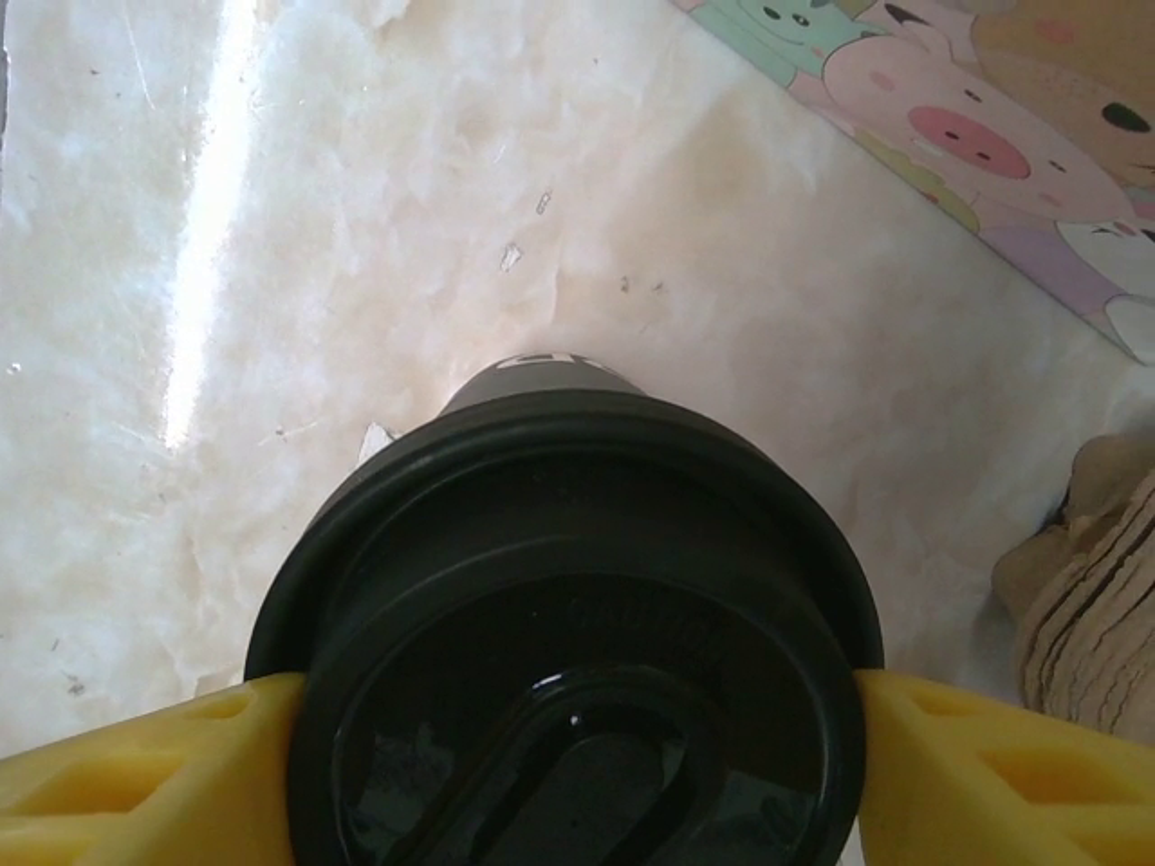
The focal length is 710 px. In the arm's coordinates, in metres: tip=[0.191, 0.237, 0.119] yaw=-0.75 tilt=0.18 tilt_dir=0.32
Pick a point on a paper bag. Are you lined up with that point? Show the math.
Paper bag: pixel (975, 127)
Going straight down, the gripper lands at: (582, 708)
Offset right in the image: about 0.084 m
Offset up in the image: about 0.080 m
Image right, in the arm's axes = (cos(yaw), sin(yaw)) = (cos(-0.75), sin(-0.75)) = (0.732, -0.682)
Image up, in the arm's axes = (-sin(yaw), cos(yaw)) = (0.682, 0.732)
Move = offset right * image right + offset up * image up = 0.084 * (0.732, -0.682) + 0.080 * (0.682, 0.732) = (0.116, 0.001) m
New position = tip + move = (0.191, 0.237) + (0.116, 0.001) = (0.307, 0.238) m
Distance to move = sqrt(0.116^2 + 0.001^2) = 0.116 m
Lined up (within 0.02 m)? 0.116 >= 0.02, so no
